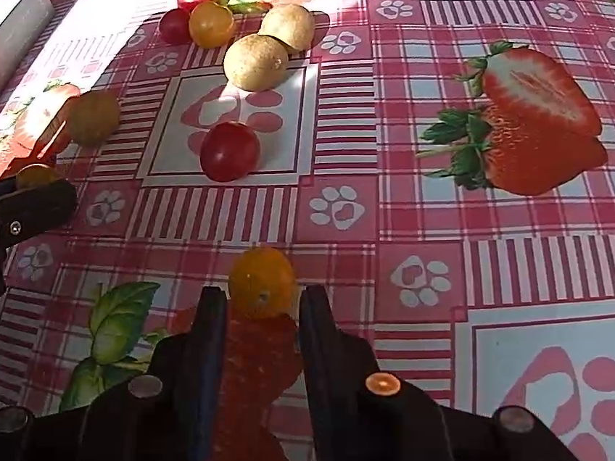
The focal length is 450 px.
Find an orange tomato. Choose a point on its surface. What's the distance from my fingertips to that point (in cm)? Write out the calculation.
Where the fingertips would meet: at (263, 311), depth ≈ 12.9 cm
Orange tomato: at (262, 280), depth ≈ 13.2 cm
Forward = object depth − fingertip depth = 13.2 − 12.9 = 0.3 cm
Right of the fingertips ≈ 0.0 cm
Down from the fingertips ≈ -0.9 cm
Distance = √(forward² + right² + down²) = √(0.3² + 0.0² + (-0.9)²) = 0.9 cm
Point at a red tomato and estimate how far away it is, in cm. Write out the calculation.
Pixel: (230, 151)
Opposite edges: (199, 160), (260, 141)
Size in the image = √((260 − 199)² + (160 − 141)²) = 64 px
Actual size ≈ 2.4 cm
Depth = focal length × actual size / size in the image = 450 × 2.4 / 64 = 16.9 cm
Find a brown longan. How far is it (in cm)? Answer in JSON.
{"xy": [92, 119], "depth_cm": 19.4}
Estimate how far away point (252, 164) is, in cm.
16.6
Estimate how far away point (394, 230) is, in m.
0.147
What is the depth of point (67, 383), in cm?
14.0
